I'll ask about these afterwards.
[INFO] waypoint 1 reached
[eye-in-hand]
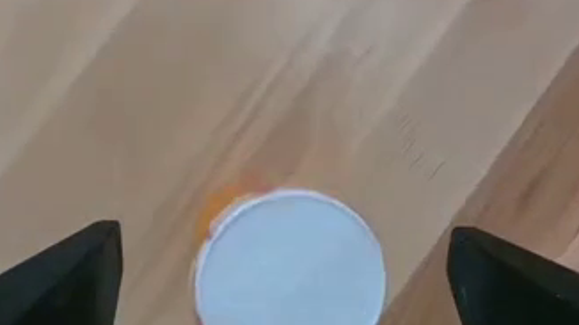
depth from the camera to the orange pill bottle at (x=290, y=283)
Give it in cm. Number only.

13.4

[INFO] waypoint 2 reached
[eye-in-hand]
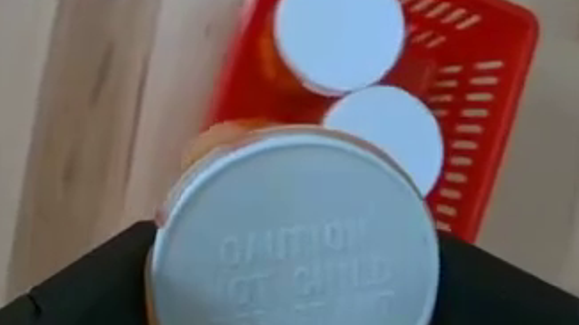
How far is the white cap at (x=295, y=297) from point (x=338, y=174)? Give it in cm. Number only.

2.0

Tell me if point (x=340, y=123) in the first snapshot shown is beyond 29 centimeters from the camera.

no

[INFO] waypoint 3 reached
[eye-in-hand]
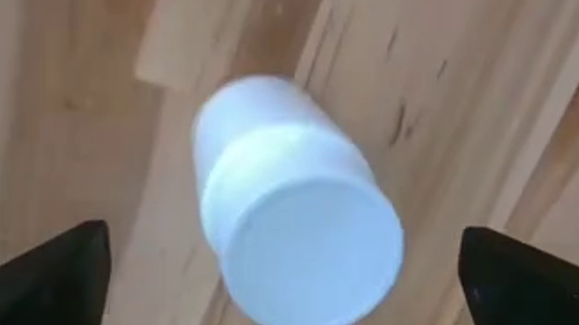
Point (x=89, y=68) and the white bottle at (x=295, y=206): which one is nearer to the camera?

white bottle at (x=295, y=206)

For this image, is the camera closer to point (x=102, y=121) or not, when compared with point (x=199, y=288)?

yes

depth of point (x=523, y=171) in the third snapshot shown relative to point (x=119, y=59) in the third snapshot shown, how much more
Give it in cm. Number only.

3.7

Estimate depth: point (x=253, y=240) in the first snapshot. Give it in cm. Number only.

13.2

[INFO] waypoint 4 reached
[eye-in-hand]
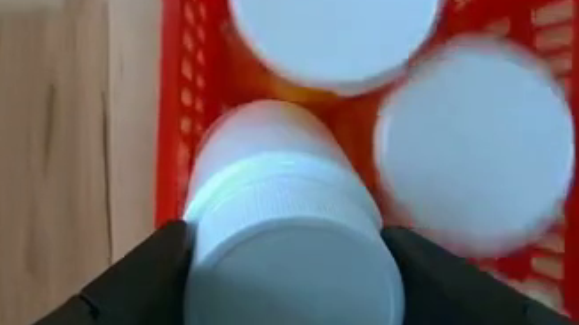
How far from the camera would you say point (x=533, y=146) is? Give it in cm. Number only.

13.2

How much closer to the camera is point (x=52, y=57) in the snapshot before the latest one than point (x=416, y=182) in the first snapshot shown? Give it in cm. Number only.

5.6

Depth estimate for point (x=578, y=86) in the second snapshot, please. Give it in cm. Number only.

30.3

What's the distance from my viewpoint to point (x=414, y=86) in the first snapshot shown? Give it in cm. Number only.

20.8

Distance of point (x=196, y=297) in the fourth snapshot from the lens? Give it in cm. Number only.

8.7

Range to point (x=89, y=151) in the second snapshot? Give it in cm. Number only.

24.5

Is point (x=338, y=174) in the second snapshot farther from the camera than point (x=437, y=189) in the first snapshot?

no

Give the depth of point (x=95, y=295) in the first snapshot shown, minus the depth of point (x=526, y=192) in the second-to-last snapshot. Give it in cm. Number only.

-11.0

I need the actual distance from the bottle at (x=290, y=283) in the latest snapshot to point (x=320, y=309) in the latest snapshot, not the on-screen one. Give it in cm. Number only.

0.7

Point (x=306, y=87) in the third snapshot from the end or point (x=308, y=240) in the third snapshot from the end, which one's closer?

point (x=308, y=240) in the third snapshot from the end

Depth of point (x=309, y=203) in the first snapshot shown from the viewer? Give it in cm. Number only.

13.5

